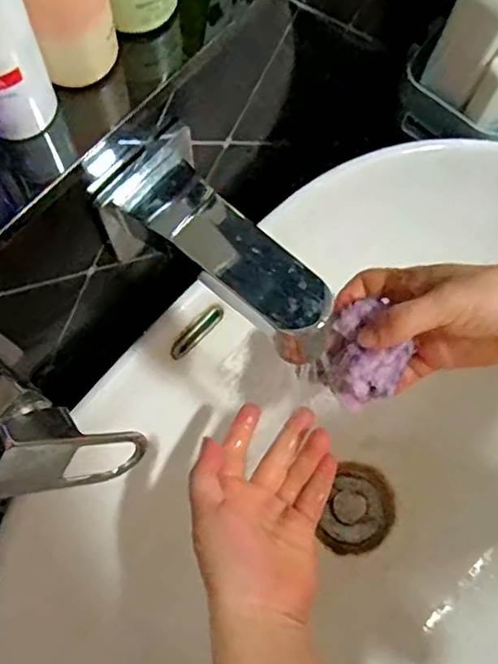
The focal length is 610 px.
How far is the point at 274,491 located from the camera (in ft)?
1.363

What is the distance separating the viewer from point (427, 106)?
1.799 feet

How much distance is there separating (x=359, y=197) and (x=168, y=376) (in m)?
0.214

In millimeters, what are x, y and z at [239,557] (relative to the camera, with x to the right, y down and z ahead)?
(-6, 136, 357)

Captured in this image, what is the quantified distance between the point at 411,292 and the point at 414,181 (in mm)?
131

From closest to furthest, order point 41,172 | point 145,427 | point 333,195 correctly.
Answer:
point 41,172, point 145,427, point 333,195

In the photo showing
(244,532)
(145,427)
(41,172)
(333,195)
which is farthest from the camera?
(333,195)

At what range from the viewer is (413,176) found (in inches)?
19.97

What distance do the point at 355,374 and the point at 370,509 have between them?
0.634 feet

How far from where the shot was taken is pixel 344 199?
1.700 feet

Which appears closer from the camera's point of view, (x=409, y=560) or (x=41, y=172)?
(x=41, y=172)

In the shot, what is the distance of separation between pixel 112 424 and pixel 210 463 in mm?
93

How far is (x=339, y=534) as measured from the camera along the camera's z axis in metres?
0.531

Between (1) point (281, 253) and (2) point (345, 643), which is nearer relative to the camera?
(1) point (281, 253)

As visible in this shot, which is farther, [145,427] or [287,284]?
[145,427]

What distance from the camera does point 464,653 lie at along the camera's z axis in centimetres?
48.3

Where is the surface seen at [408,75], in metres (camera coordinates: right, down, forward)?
(0.129, -0.207, 0.533)

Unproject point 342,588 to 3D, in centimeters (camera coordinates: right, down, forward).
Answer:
(7.8, 21.6, 50.4)

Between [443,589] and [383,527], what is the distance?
6.8 cm

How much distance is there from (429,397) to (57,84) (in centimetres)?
41.6

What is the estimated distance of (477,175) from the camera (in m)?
0.500

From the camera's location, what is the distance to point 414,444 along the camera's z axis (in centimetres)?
55.6

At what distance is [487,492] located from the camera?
53.1cm
